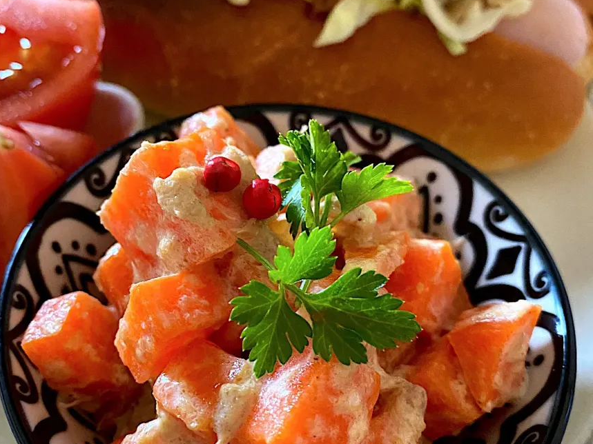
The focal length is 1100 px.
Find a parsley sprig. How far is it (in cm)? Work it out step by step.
Position in the image: (315, 260)
Edges: (315, 352), (327, 132)
Size in the image = √((327 − 315)² + (352 − 132)²) = 220 px
Actual size ≈ 3.8 cm
Depth = focal length × actual size / size in the image = 1100 × 3.8 / 220 = 19.0 cm
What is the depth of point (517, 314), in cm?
20.3
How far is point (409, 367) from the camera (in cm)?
20.9
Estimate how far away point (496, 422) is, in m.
0.21
